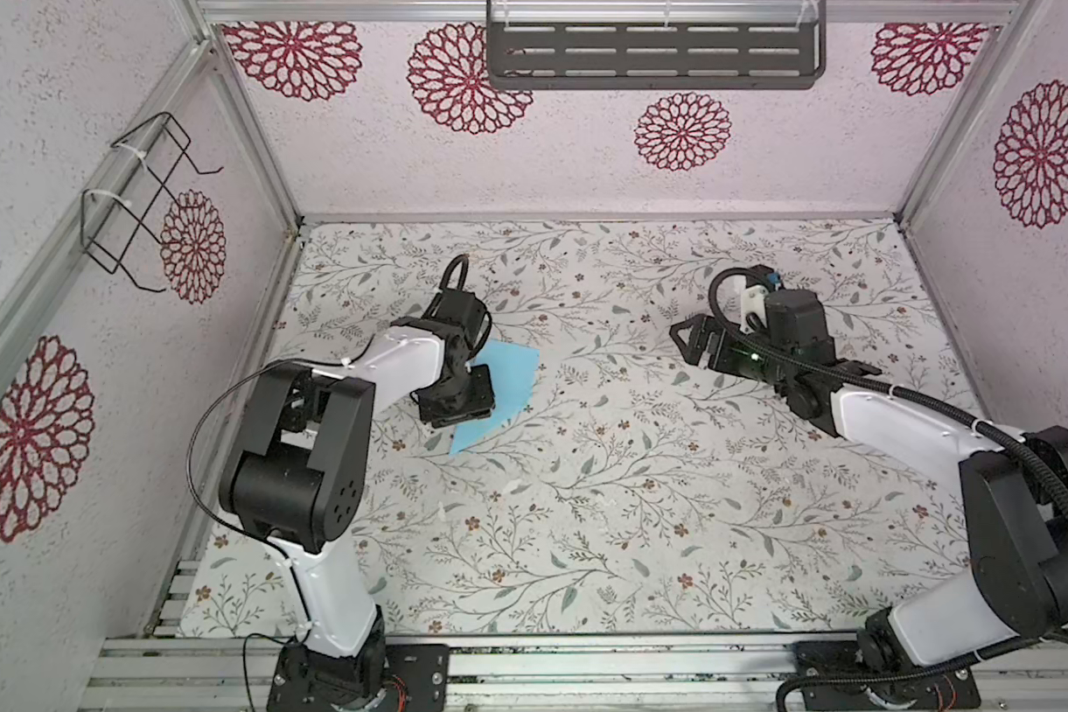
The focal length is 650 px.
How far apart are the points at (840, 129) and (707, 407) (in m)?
0.557
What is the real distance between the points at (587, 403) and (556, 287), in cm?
23.5
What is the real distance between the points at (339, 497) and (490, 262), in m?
0.700
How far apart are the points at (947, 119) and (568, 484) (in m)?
0.879
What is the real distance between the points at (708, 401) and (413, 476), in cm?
45.1
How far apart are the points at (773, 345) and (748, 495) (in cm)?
26.7
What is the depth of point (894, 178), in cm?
123.2
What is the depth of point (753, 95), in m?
1.095
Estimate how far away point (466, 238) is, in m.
1.216
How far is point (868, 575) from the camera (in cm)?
83.7
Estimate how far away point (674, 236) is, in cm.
121.8
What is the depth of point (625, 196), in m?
1.264
